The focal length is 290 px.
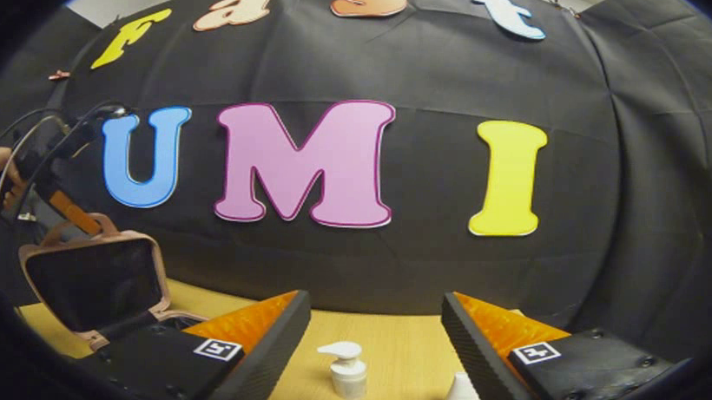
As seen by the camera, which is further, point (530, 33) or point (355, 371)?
point (530, 33)

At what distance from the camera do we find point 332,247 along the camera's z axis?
55.7 centimetres

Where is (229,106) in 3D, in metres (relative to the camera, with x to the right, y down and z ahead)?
(-0.286, -0.233, 0.537)

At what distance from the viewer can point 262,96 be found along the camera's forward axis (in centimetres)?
53.4

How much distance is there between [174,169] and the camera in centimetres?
53.9

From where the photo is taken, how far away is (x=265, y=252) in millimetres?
572

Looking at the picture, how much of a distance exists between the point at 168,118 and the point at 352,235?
0.55 metres

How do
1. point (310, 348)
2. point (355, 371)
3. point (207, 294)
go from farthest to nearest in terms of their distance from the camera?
point (207, 294) > point (310, 348) > point (355, 371)

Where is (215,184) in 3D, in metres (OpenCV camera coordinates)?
(-0.306, -0.036, 0.544)

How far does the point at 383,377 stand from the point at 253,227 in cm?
42.3

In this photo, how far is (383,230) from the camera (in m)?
0.54

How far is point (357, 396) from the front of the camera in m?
0.33

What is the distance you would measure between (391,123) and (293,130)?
197mm

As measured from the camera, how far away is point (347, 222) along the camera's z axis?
0.54 metres

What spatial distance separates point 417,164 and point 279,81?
14.20 inches

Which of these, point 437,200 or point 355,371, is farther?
point 437,200

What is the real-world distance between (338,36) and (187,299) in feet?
2.88

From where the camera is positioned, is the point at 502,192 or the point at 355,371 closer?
the point at 355,371

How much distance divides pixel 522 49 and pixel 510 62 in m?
0.08

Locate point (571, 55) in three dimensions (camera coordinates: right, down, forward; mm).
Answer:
(620, -476, 507)

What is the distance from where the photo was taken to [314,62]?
529 mm

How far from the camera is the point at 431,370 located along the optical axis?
408 mm

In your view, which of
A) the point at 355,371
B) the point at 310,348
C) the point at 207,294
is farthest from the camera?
the point at 207,294
